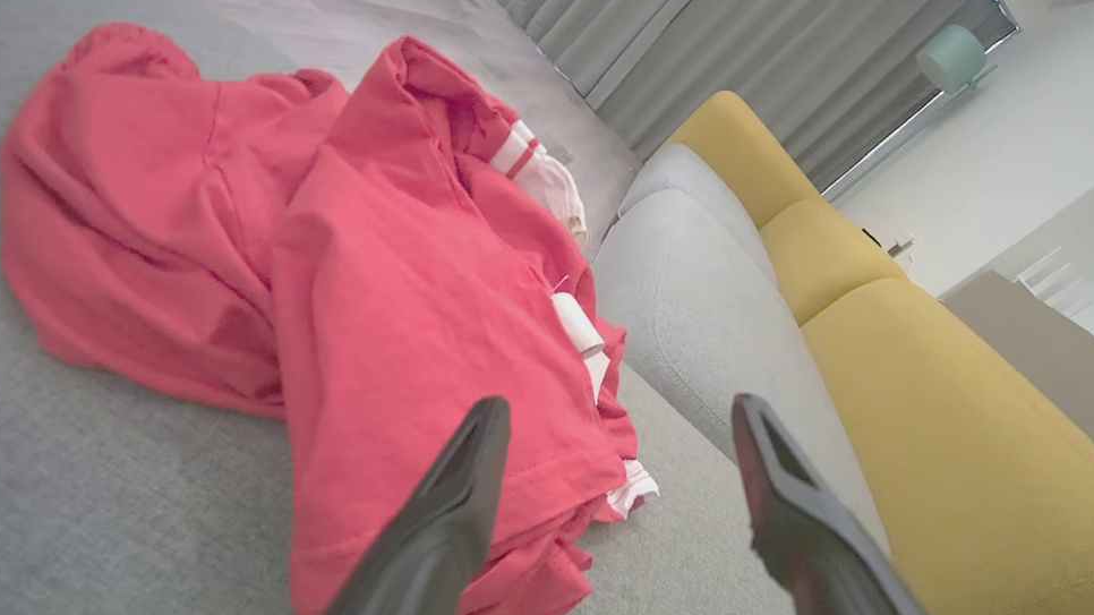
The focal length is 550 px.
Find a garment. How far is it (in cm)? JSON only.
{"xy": [282, 255], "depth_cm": 16.1}
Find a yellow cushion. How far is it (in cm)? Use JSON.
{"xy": [1052, 569], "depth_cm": 70.9}
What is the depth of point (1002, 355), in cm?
146.8
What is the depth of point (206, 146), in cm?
19.5
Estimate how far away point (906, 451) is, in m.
1.027
